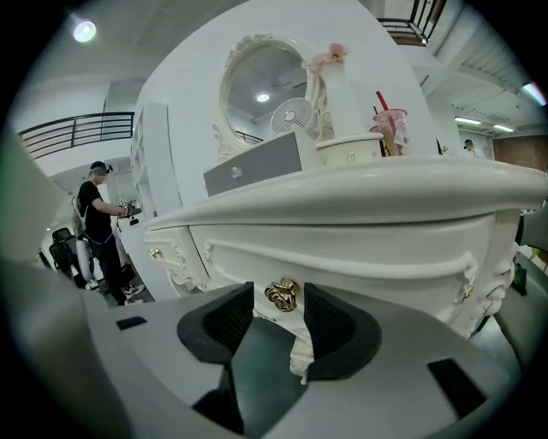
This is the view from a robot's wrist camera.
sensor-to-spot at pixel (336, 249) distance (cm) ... 7.9
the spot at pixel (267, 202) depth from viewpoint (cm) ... 8.5
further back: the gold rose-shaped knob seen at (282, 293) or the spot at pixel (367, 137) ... spot at pixel (367, 137)
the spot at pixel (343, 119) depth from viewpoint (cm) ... 26.0
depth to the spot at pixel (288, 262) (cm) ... 11.1
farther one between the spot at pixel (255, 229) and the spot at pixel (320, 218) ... spot at pixel (255, 229)
